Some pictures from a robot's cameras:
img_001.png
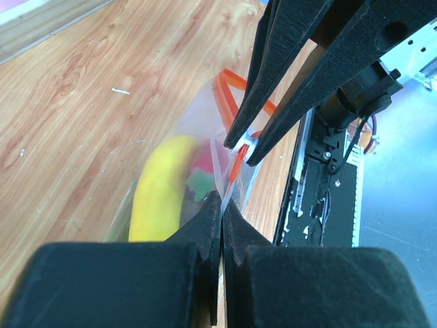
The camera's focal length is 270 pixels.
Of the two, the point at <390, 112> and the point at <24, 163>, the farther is the point at <390, 112>.
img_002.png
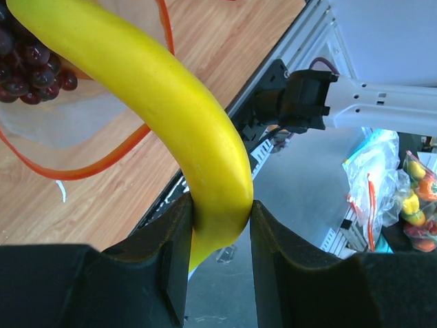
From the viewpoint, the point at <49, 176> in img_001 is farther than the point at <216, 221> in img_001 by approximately 23.1 centimeters.
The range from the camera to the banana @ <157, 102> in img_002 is 11.1 centimeters.
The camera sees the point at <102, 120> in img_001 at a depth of 38.1 centimeters.
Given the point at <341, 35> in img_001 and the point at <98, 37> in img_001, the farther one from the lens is the point at <98, 37> in img_001.
